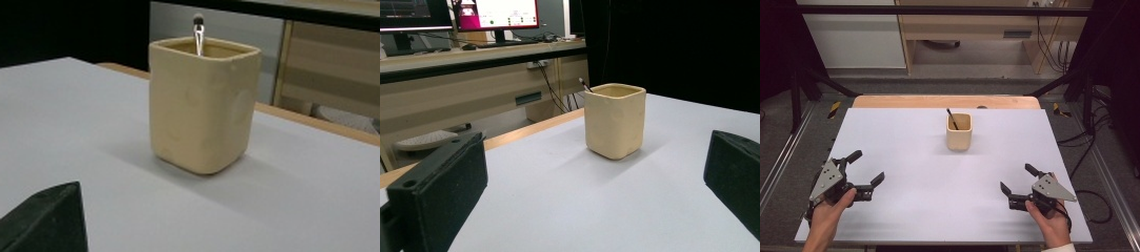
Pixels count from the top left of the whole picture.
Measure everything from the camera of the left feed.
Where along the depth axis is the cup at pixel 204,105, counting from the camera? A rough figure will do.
The scene depth at the cup at pixel 204,105 is 27 cm.

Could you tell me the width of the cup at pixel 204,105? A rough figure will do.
The physical width of the cup at pixel 204,105 comes out to 9 cm.

